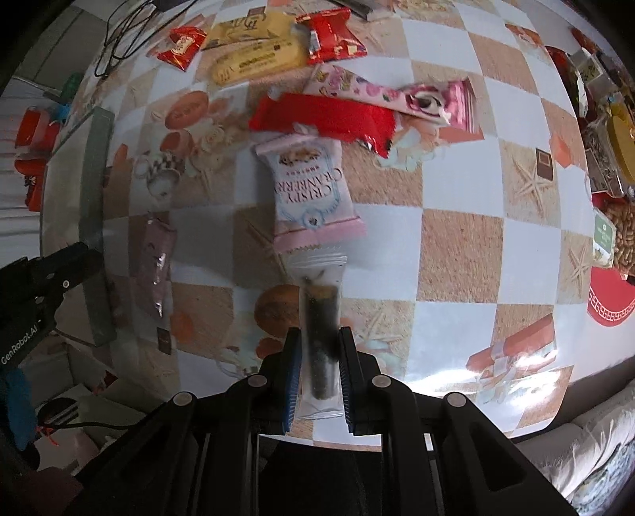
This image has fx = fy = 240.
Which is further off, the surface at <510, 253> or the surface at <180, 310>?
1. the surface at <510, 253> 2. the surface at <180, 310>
2.
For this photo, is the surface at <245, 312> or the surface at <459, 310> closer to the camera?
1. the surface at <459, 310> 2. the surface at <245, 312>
1.
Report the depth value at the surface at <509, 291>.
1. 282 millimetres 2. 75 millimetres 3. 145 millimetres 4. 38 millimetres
3.
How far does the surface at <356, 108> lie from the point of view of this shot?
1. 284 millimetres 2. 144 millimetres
2.
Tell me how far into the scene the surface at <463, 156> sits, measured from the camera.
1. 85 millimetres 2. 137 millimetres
2.
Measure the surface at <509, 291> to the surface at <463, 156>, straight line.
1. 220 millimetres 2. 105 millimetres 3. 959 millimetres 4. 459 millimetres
2.
